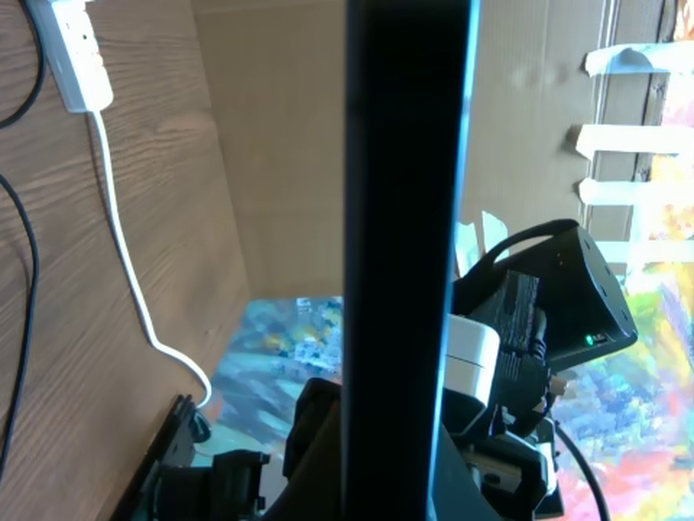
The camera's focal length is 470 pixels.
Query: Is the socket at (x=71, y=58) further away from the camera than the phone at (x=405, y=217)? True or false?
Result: true
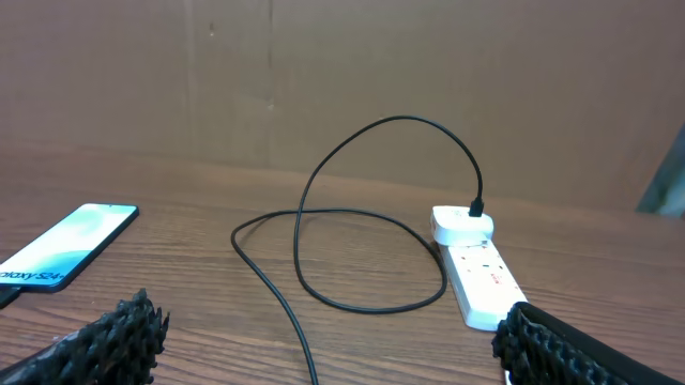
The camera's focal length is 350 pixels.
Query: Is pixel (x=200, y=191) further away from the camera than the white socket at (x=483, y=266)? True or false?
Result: true
